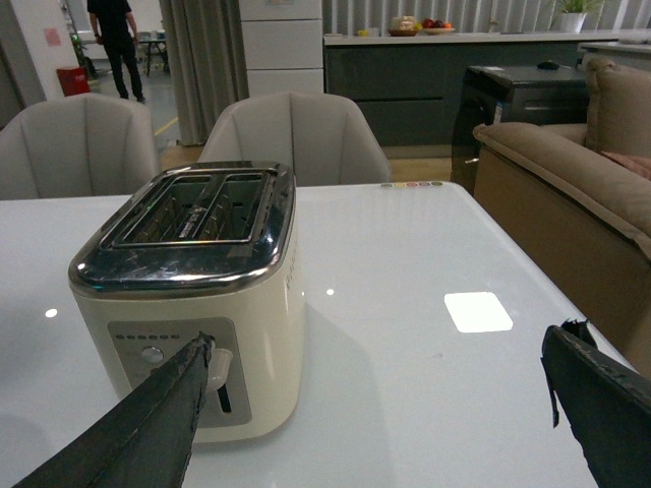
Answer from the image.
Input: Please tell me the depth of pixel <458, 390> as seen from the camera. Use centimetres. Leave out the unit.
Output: 41.3
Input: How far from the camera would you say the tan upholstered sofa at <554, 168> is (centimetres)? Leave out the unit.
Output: 127.4
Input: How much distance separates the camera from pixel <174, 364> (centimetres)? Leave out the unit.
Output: 8.6
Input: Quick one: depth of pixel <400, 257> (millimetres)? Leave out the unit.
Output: 639
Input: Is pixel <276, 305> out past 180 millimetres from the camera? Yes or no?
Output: yes
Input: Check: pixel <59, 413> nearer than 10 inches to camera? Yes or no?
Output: no
